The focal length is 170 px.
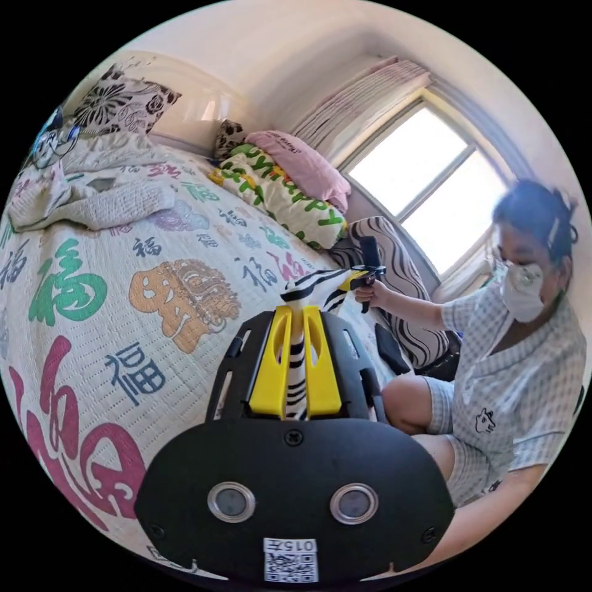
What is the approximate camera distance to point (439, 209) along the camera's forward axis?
116.2 centimetres

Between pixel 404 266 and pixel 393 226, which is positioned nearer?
pixel 404 266

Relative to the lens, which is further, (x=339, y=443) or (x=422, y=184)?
(x=422, y=184)

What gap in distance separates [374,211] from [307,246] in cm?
80.6

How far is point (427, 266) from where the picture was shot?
122.5cm

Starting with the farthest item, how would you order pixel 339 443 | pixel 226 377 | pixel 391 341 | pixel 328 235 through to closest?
pixel 328 235 → pixel 391 341 → pixel 226 377 → pixel 339 443

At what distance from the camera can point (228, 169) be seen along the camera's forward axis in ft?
2.513

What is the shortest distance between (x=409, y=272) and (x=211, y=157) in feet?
5.454

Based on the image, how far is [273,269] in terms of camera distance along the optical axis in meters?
0.496

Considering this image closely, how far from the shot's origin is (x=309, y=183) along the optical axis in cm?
92.9

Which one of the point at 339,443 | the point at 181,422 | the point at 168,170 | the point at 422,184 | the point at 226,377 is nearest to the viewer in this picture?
the point at 339,443

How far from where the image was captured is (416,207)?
1254 mm

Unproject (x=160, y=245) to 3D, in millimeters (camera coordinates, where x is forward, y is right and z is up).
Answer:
(275, -281, 114)

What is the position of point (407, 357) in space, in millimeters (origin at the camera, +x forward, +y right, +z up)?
(912, 677, -346)

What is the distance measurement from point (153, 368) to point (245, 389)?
18.7 cm

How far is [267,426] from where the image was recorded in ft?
0.159

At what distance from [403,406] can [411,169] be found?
6.302 feet

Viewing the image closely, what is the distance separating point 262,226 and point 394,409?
0.803 meters

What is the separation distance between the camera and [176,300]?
9.45 inches

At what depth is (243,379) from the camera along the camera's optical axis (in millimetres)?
69

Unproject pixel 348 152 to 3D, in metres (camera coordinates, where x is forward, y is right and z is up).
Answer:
(1.228, 0.473, 1.405)

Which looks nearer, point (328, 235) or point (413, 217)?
point (328, 235)

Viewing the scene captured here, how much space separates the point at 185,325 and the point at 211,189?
660 mm
